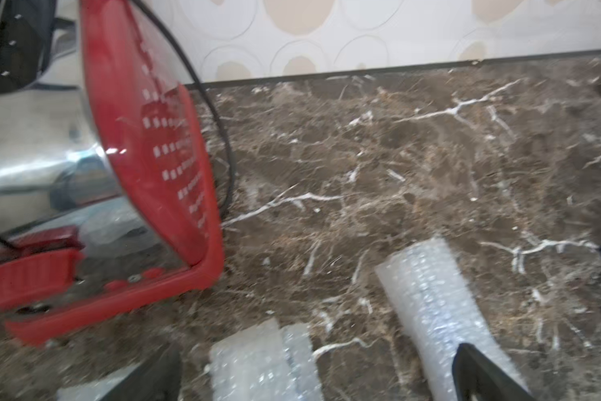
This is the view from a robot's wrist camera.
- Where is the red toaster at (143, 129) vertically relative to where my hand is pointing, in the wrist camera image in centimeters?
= up: 5.2
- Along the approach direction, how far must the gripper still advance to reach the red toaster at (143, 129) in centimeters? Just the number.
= 10.3
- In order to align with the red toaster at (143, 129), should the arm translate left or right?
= left
